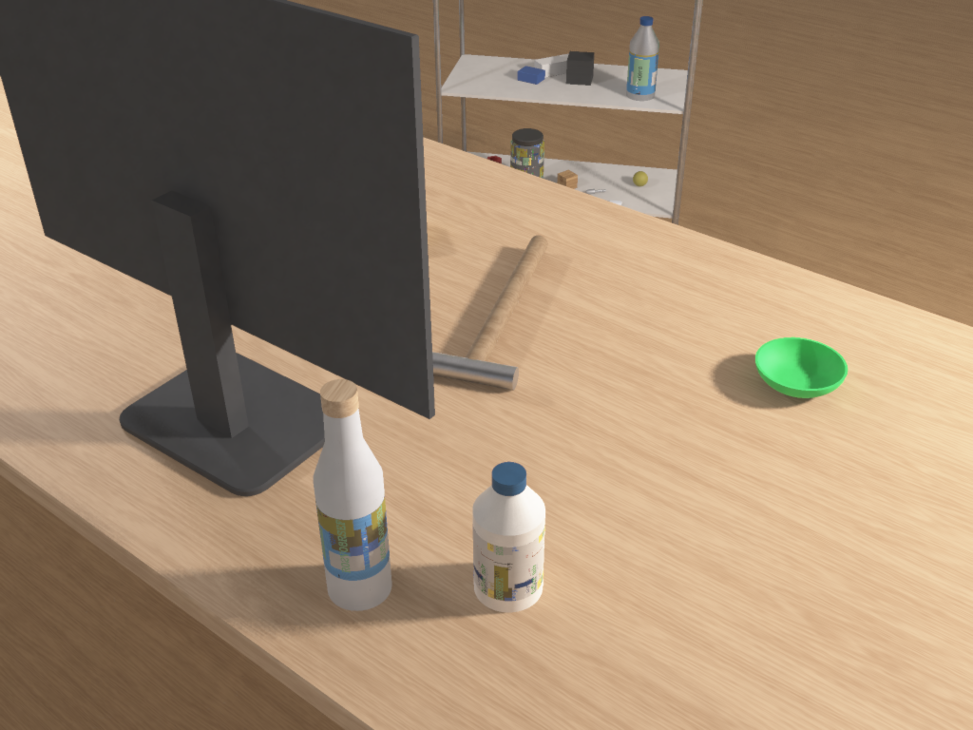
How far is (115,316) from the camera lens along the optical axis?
1.399 metres

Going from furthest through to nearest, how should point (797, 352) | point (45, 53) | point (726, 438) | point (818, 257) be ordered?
point (818, 257) → point (797, 352) → point (726, 438) → point (45, 53)

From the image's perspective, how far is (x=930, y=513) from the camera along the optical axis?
1104 mm

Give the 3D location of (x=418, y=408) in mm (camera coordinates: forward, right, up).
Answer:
(1005, -62, -39)

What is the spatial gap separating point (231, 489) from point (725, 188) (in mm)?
2638

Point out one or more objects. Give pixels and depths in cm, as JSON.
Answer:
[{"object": "hammer", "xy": [493, 330], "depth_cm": 132.8}]

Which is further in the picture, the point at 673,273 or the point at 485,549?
the point at 673,273

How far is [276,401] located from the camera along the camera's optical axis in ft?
4.071

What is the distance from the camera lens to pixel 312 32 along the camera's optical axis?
85.3 centimetres

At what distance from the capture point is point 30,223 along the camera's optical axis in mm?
1595

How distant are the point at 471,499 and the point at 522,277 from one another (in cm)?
39.5

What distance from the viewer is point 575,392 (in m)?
1.268

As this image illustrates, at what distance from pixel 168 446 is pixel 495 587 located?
1.354 feet

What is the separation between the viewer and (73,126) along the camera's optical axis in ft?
3.697

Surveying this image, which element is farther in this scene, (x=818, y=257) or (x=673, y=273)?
(x=818, y=257)

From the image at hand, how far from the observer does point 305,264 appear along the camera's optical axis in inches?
39.48

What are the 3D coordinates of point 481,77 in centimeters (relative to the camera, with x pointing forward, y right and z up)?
(275.6, -1.3, 71.8)

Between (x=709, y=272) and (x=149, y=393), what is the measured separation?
733 millimetres
